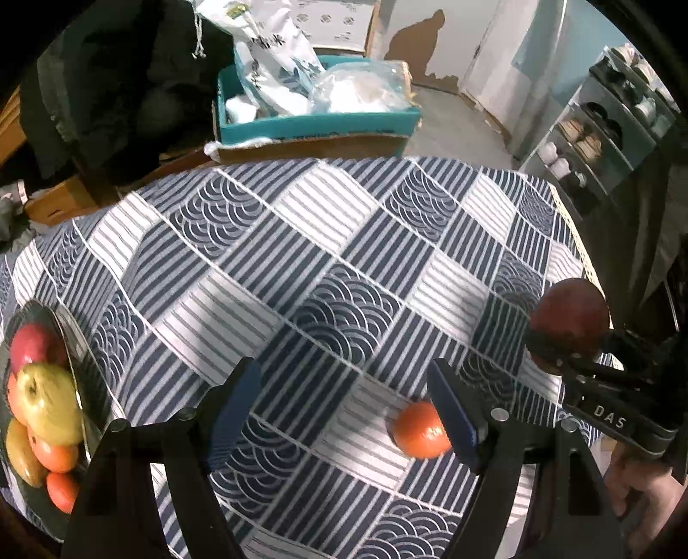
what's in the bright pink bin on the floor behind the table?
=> the bin is teal rather than pink, and it has plastic bags in it.
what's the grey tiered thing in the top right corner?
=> it's a rack with shoes on its shelves.
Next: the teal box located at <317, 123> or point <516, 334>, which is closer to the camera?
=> Point <516, 334> is closer to the camera.
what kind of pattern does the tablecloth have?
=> it's a patchwork of dark blue and white squares, some with stripes and some with overlapping wave-like arcs.
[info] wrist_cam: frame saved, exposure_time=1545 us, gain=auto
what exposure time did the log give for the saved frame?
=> the log gives an exposure time of 1545 us.
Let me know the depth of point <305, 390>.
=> Around 19 cm.
